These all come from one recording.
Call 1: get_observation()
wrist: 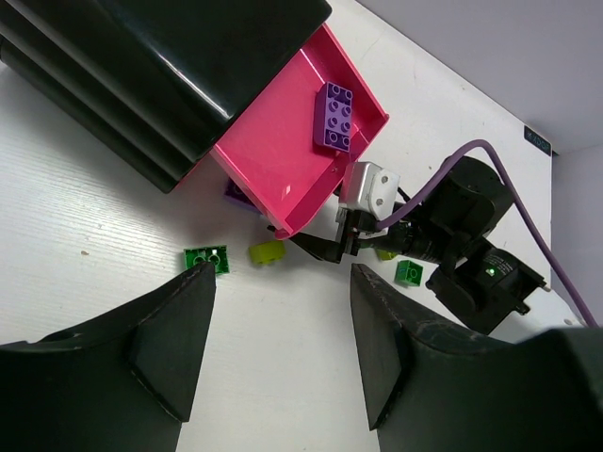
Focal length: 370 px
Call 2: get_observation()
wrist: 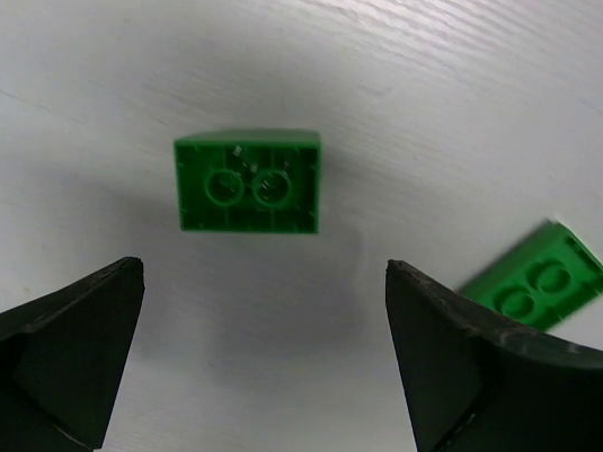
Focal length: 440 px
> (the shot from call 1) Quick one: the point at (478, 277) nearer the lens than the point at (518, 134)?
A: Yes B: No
A
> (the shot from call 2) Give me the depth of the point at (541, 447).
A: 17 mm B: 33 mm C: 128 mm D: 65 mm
D
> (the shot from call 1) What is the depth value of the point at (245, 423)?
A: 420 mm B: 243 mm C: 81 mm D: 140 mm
A
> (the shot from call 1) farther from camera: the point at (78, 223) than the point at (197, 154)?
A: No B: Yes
B
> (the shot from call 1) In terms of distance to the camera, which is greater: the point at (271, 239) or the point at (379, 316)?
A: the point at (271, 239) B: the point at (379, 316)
A
